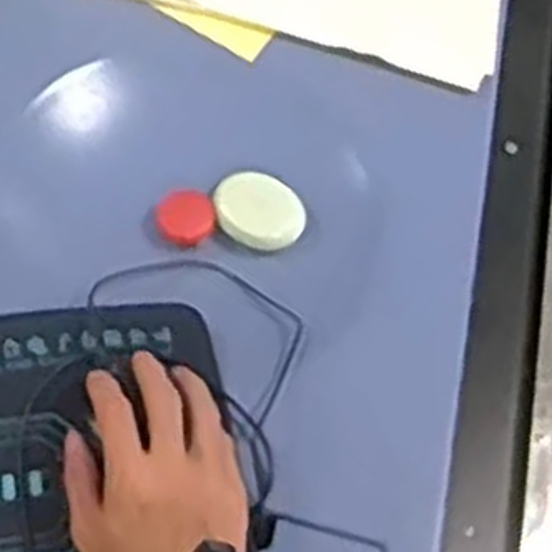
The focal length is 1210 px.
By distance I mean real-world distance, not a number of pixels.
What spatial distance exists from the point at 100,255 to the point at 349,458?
20.3cm

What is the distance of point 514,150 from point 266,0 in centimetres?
20.6

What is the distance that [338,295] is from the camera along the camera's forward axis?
0.774 meters

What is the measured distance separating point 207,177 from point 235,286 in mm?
86

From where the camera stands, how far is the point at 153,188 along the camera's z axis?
2.647ft

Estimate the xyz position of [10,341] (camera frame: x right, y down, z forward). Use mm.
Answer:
(-159, 39, 719)

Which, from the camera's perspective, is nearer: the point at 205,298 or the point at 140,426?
the point at 140,426

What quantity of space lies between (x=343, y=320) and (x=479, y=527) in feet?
0.483

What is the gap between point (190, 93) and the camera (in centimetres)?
84.0

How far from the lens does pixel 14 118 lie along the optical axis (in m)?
0.802

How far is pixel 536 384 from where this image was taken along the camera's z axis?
0.757 metres

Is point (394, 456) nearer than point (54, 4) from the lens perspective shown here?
Yes

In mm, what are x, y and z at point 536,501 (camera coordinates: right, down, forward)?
(150, 130, 728)

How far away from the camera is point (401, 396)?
2.421 feet

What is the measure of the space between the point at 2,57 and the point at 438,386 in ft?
1.199

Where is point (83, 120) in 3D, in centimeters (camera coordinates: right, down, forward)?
(-13.2, -10.6, 81.7)

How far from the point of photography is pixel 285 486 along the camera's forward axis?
70.2 cm

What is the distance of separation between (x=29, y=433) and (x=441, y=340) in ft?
0.840

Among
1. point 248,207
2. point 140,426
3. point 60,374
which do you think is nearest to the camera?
point 140,426

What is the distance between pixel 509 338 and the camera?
0.767m

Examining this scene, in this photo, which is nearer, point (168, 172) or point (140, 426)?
point (140, 426)

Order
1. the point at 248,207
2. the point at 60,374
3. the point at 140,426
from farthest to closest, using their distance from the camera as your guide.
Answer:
the point at 248,207 → the point at 60,374 → the point at 140,426

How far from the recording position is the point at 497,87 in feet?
2.844
